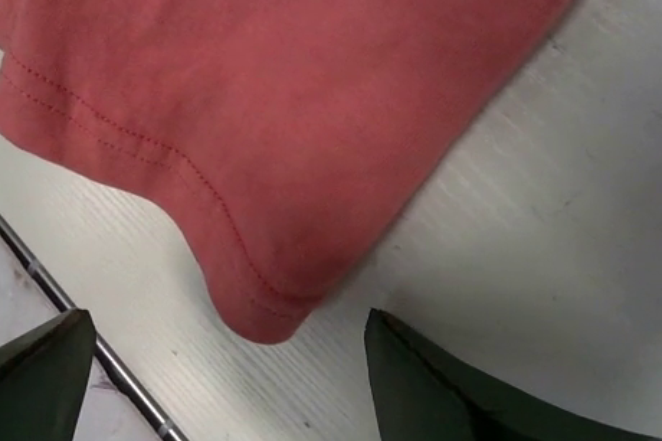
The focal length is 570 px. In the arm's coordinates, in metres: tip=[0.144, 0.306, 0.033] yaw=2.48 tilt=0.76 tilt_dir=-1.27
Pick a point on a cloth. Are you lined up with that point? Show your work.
Cloth: pixel (264, 69)
Spot straight below the gripper: (244, 312)
Error right in the image: about -0.002 m
Error up in the image: about 0.062 m
Image right, in the arm's axes = (cos(yaw), sin(yaw)) = (cos(2.48), sin(2.48)) = (-0.789, 0.614)
Image up, in the arm's axes = (-sin(yaw), cos(yaw)) = (-0.614, -0.789)
Move = error right * image right + error up * image up = -0.002 * (-0.789, 0.614) + 0.062 * (-0.614, -0.789) = (-0.036, -0.050) m
New position = tip + move = (0.144, 0.306) + (-0.036, -0.050) = (0.108, 0.256) m
Distance to move = sqrt((-0.036)^2 + (-0.050)^2) = 0.062 m
Lined up (within 0.02 m)? 0.062 >= 0.02, so no
